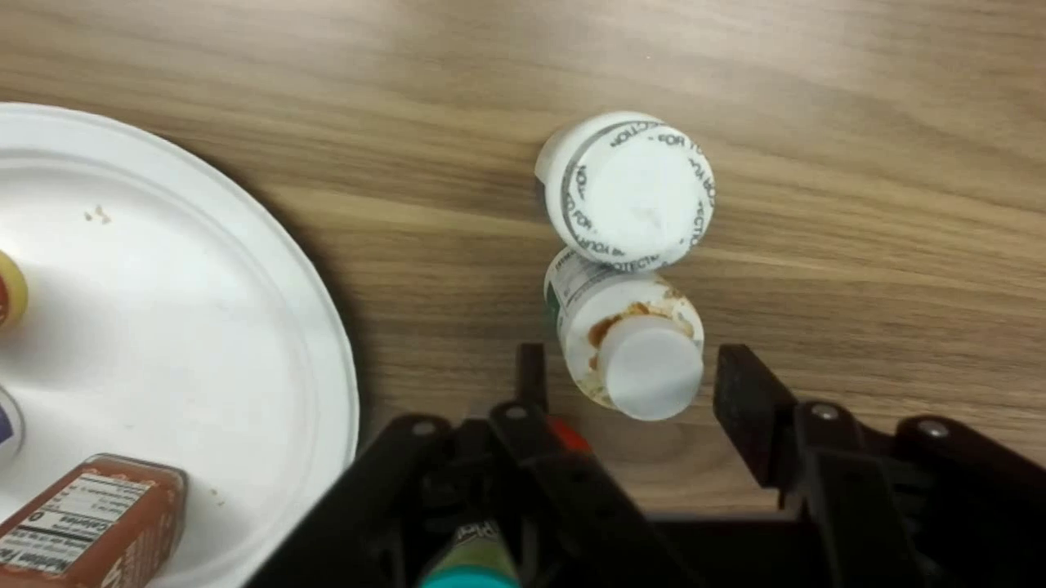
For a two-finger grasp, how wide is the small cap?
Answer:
My estimate is 0.028 meters.
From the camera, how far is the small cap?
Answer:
Somewhere near 0.157 meters.
